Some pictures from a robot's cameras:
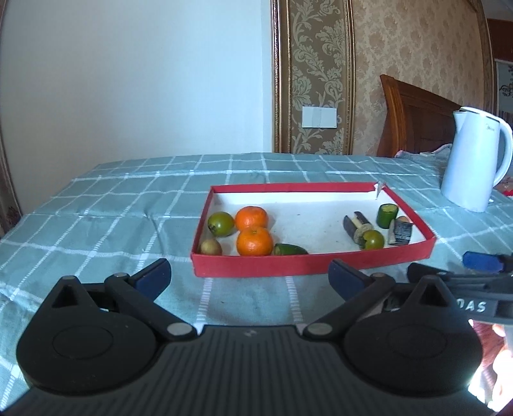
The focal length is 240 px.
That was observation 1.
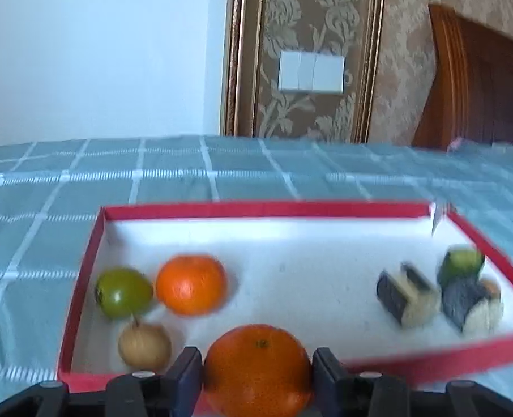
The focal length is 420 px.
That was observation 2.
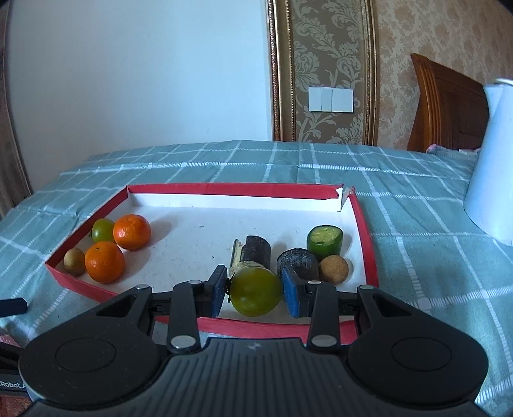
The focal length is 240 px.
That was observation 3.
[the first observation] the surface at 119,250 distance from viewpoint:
11.5 inches
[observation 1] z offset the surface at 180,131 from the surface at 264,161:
9.8 inches
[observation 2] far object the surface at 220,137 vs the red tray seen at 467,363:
The surface at 220,137
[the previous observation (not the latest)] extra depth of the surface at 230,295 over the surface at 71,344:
3.6 inches
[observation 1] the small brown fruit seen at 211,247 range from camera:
10.3 inches
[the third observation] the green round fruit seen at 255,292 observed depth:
5.0 inches
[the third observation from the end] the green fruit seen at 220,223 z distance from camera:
12.2 inches
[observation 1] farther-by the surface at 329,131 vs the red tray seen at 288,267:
28.7 inches
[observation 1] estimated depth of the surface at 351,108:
37.9 inches
